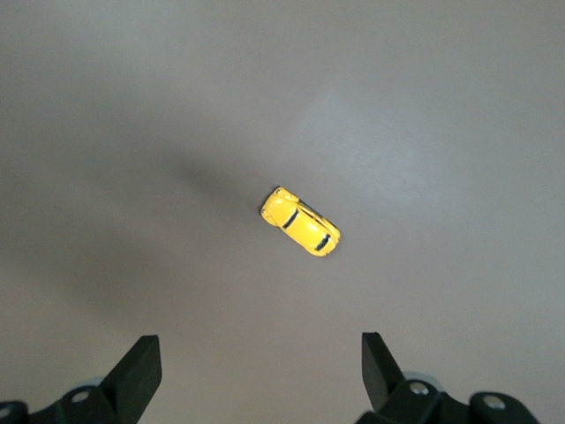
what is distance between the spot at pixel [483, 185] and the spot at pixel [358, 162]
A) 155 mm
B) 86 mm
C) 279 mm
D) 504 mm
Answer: A)
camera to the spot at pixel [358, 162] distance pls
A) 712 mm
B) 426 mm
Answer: B)
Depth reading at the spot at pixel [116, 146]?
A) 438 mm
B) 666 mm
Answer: A)
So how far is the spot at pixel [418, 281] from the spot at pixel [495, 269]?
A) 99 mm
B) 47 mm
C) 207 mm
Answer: A)
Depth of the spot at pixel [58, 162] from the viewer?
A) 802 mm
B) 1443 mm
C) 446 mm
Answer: C)
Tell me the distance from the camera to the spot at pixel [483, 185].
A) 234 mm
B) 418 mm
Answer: B)
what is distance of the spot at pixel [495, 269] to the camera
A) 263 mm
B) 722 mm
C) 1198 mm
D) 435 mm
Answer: D)
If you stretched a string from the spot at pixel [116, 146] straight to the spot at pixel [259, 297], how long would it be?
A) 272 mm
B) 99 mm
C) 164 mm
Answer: A)
